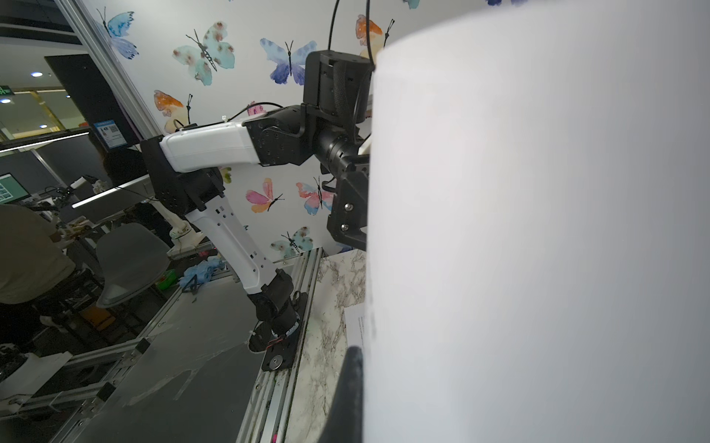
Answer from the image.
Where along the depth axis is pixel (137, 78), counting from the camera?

0.628 m

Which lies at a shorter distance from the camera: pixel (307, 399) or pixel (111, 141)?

pixel (307, 399)

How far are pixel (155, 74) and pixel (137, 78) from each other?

0.048 m

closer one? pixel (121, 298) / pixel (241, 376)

pixel (241, 376)

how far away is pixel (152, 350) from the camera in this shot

0.697 m

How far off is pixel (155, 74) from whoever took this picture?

0.629 m

